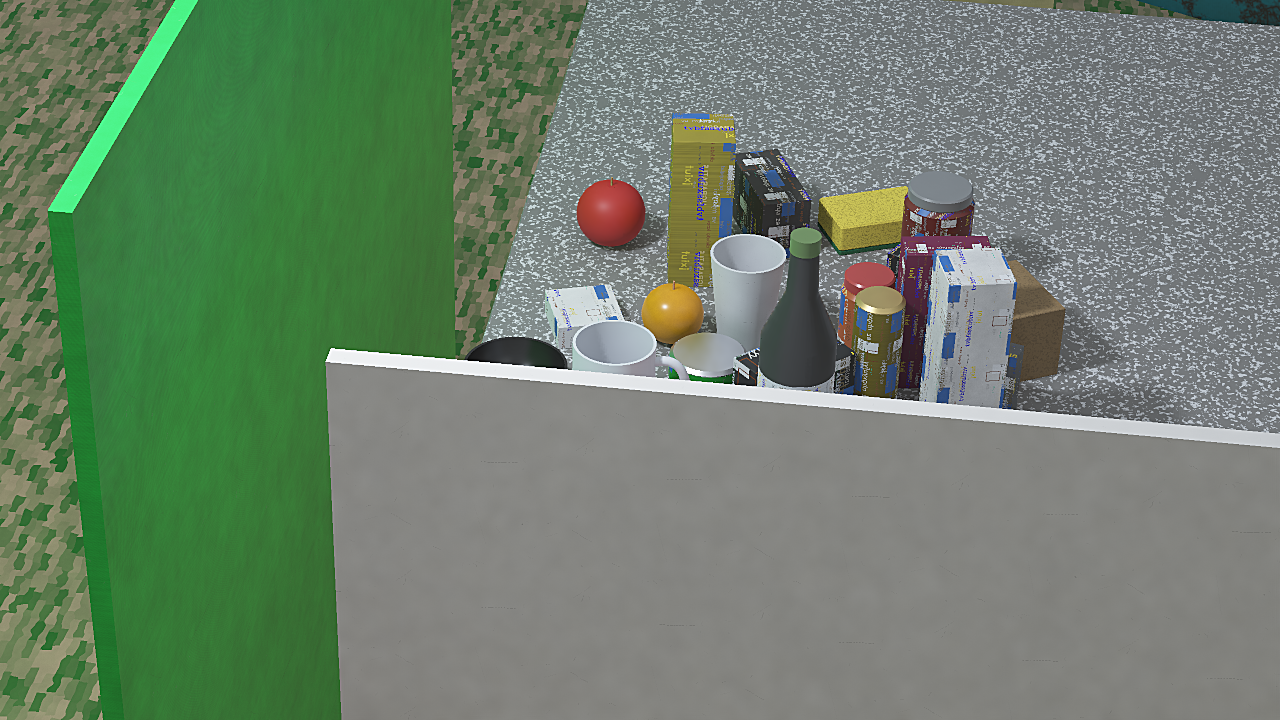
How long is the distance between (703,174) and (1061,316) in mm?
426

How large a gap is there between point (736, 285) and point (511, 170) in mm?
2035

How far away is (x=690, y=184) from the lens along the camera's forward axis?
117.76 inches

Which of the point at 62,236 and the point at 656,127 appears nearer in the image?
the point at 62,236

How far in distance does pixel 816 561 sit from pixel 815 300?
44.6cm

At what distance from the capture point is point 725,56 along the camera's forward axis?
11.651ft

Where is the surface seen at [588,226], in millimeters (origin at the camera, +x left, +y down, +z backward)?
(60, -154, -3102)

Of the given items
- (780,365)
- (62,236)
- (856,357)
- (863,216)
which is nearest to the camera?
(62,236)

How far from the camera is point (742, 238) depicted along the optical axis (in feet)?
9.690

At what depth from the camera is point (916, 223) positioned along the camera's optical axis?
9.856 ft

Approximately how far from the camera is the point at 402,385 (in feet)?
7.138

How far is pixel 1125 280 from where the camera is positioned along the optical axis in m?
3.104

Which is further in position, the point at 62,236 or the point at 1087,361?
the point at 1087,361

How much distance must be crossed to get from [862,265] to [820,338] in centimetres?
32.8

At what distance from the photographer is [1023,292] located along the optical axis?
2.913 metres

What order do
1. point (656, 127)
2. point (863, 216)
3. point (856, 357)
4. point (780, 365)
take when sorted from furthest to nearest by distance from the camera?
point (656, 127), point (863, 216), point (856, 357), point (780, 365)

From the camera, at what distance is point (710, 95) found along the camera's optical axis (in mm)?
3458

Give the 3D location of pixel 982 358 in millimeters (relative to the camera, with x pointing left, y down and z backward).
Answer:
(-349, -2, -2732)

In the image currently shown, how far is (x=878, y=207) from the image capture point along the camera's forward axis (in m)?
3.153

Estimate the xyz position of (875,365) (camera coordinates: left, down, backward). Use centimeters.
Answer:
(-24.8, 0.6, -282.1)

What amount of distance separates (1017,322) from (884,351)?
16.3 centimetres

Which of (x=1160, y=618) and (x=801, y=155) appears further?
(x=801, y=155)

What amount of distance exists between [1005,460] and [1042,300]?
0.783 m
